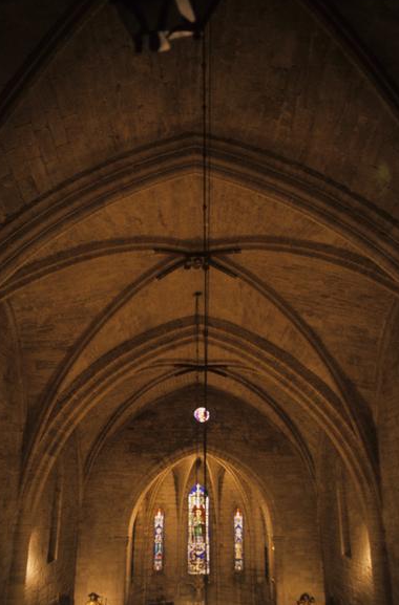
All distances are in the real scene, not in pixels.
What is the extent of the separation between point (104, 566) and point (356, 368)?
11.4m

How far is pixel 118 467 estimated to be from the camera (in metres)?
19.4

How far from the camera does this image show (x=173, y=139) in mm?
8352

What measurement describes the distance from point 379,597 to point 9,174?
1101 centimetres

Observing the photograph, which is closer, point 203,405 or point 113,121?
point 113,121

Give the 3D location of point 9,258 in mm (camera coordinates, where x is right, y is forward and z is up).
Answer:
(-2580, 7786, 600)

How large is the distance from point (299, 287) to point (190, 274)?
2.38 meters

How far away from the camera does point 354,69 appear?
263 inches

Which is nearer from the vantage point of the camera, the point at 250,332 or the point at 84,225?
the point at 84,225

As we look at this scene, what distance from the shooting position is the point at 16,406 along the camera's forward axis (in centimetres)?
1259

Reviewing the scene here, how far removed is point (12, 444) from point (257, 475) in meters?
9.56

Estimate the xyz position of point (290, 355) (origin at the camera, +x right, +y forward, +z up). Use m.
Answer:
(2.21, 13.96, -1.30)

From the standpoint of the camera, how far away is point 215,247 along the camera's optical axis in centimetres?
1108

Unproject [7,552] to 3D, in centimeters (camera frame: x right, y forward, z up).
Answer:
(-409, 1220, -533)

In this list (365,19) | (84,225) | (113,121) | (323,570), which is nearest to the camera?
(365,19)

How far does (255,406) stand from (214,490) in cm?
755

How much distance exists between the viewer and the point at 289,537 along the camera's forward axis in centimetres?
1874

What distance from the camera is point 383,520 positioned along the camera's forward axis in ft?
40.5

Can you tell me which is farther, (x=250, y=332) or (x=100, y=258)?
(x=250, y=332)

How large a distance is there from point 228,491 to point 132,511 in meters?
7.30

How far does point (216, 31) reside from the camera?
669 cm

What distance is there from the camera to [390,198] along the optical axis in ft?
25.4

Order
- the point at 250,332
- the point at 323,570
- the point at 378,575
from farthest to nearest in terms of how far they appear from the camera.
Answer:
1. the point at 323,570
2. the point at 250,332
3. the point at 378,575
